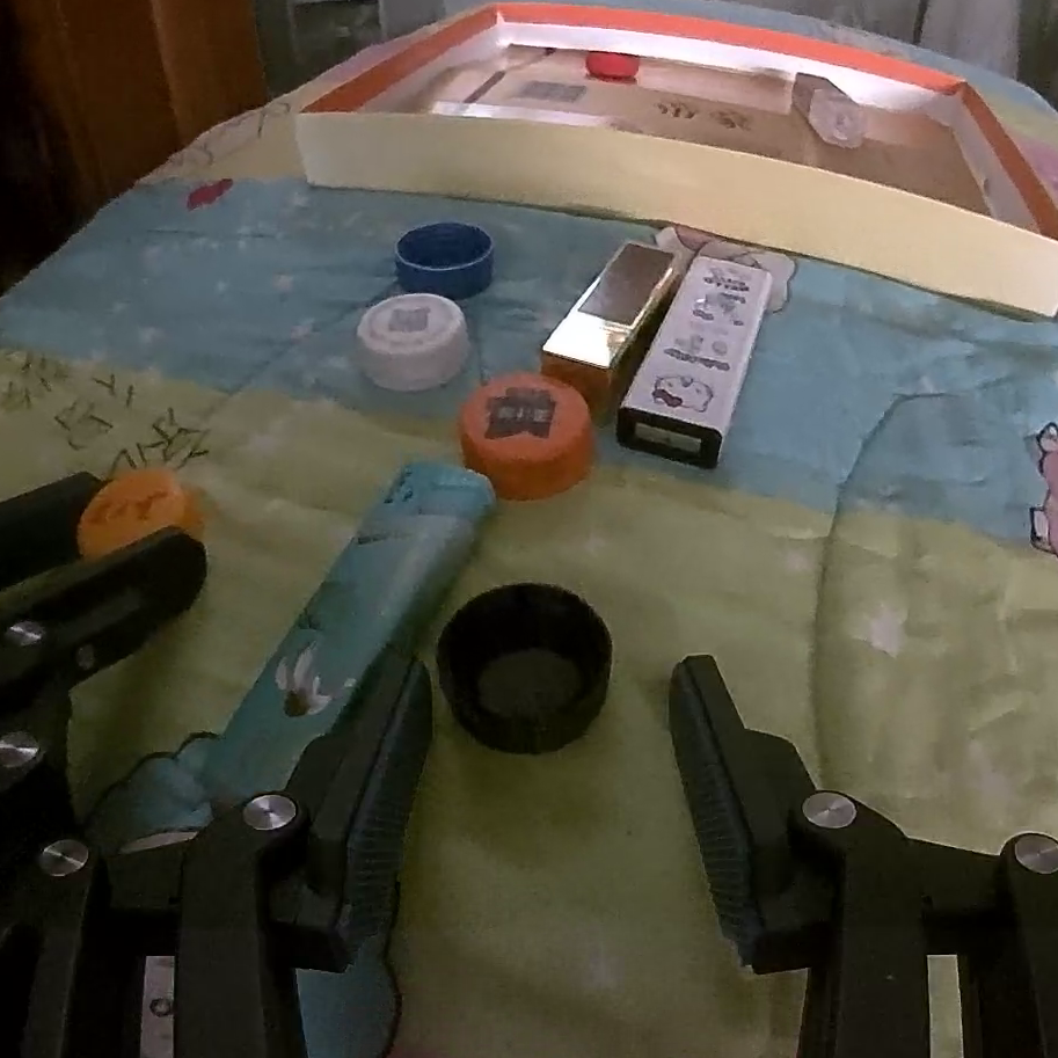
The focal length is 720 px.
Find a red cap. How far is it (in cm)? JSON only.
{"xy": [611, 65], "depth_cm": 33.7}
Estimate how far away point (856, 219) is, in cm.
20.9
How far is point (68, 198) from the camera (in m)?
0.257
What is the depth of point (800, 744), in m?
0.118
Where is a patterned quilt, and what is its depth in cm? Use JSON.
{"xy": [975, 625], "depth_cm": 13.2}
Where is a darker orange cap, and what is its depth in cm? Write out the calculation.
Position in the image: (526, 438)
Edge pixels: (460, 446), (593, 427)
Size in pixels = √((593 - 460)² + (446 - 427)²) = 134 px
Actual size ≈ 2.9 cm
Distance from the camera = focal length × actual size / size in pixels = 720 × 2.9 / 134 = 15.6 cm
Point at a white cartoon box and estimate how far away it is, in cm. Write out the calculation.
Position in the image: (702, 357)
Edge pixels: (652, 343), (746, 374)
Size in pixels = √((746 - 652)² + (374 - 343)²) = 99 px
Actual size ≈ 2.5 cm
Distance from the camera = focal length × actual size / size in pixels = 720 × 2.5 / 99 = 18.2 cm
